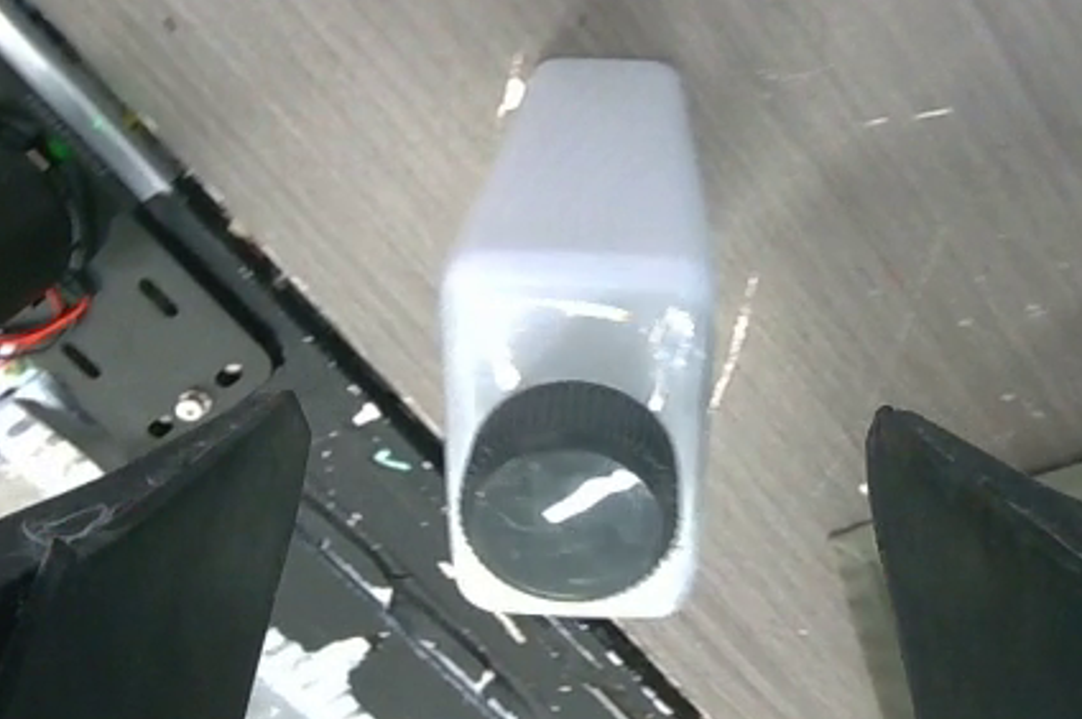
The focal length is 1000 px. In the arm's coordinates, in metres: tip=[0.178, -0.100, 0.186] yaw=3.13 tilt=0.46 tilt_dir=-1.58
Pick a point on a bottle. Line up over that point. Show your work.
Bottle: pixel (578, 274)
Spot straight below the gripper: (582, 426)
Offset right in the image ≈ -0.001 m
Offset up in the image ≈ 0.018 m
Image right, in the arm's axes = (cos(yaw), sin(yaw)) = (cos(3.13), sin(3.13)) = (-1.000, 0.012)
Image up, in the arm's axes = (-sin(yaw), cos(yaw)) = (-0.012, -1.000)
Move = offset right · image right + offset up · image up = -0.001 · (-1.000, 0.012) + 0.018 · (-0.012, -1.000) = (0.001, -0.018) m
Target = tip + move = (0.178, -0.100) + (0.001, -0.018) = (0.179, -0.118) m
Length of the move = √(0.001² + (-0.018)²) = 0.018 m
Lined up already (within 0.02 m)? 0.018 < 0.02, so yes
